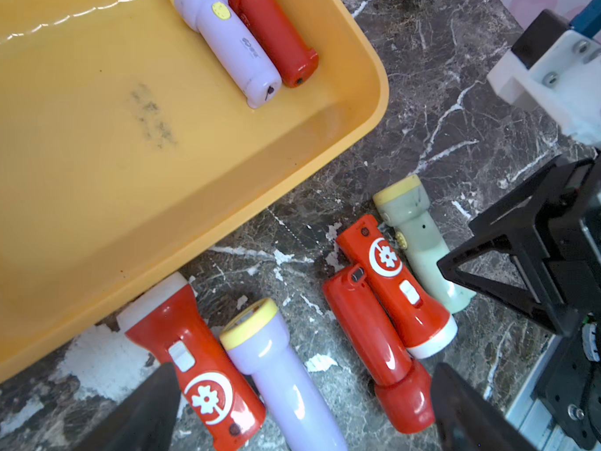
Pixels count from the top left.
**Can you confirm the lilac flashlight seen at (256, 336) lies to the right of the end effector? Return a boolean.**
false

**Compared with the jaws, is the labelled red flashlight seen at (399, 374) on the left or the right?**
right

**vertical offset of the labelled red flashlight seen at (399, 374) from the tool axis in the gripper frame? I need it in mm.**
down 120 millimetres

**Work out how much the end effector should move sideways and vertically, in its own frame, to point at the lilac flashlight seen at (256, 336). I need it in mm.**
left 33 millimetres, down 73 millimetres

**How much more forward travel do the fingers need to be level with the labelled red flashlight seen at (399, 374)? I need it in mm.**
86 millimetres

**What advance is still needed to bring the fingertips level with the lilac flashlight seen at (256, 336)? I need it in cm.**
7.8 centimetres

